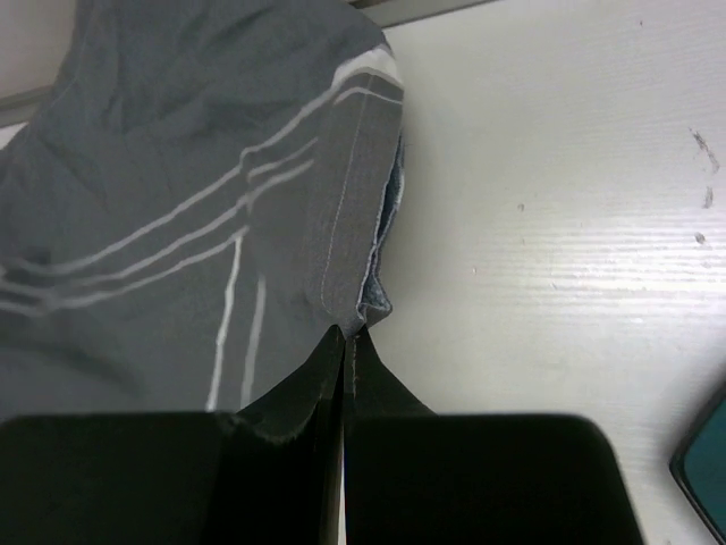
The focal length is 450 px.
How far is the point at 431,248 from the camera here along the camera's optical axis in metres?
0.284

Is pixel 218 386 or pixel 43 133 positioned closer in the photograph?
pixel 218 386

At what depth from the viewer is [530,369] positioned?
0.816 ft

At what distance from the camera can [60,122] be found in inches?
16.61

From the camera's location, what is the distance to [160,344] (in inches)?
14.10

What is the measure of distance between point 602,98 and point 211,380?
0.320m

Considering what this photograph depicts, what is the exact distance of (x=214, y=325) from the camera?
13.32 inches

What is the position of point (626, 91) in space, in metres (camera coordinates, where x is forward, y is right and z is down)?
(0.257, 0.151, -0.107)

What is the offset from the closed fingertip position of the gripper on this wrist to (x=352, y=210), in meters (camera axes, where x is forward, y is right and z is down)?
(0.027, 0.000, -0.045)

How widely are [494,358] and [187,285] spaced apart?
9.54 inches

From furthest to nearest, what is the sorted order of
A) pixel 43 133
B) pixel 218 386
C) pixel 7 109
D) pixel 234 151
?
pixel 7 109 > pixel 43 133 > pixel 234 151 > pixel 218 386

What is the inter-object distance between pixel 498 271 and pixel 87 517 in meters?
0.256

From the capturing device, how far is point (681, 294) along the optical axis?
0.230m

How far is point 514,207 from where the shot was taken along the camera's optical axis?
0.268 m

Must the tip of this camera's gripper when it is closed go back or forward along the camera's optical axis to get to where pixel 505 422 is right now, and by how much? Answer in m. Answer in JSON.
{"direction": "back", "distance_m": 0.116}

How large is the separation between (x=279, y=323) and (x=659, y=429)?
226 mm

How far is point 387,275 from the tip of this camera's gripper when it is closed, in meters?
0.146

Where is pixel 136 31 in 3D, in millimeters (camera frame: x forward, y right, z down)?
(378, -195, -209)

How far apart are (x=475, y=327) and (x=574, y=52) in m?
0.178

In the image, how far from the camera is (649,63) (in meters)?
0.254

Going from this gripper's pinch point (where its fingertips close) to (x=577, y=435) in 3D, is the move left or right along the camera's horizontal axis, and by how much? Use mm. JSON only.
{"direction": "right", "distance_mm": 21}

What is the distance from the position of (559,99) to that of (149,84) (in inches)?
13.00

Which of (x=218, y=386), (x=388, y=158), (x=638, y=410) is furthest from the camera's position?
(x=218, y=386)

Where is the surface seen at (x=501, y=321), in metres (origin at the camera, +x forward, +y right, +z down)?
(0.260, 0.079, 0.027)

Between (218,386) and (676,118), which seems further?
(218,386)

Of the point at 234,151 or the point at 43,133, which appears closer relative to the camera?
the point at 234,151

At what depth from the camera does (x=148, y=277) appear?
0.378 metres
